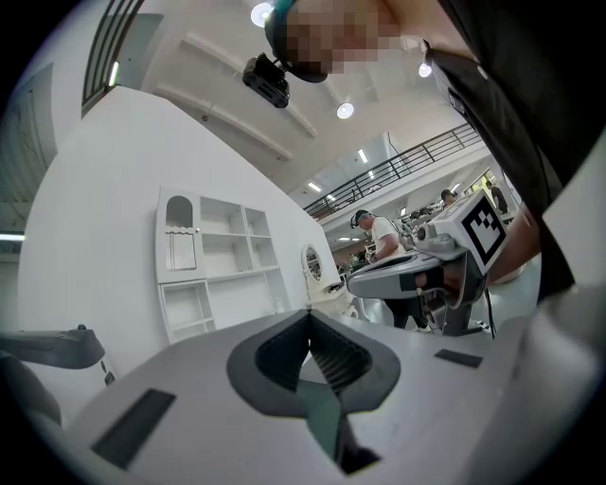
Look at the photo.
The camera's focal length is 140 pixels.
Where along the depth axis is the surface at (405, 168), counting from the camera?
4.12 metres

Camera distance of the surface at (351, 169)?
5.41 metres

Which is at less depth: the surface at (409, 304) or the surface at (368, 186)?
the surface at (409, 304)

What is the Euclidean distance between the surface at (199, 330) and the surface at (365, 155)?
6.76 metres

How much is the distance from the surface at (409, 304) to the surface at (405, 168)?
5.90 metres

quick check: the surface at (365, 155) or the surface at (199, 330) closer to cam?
the surface at (199, 330)

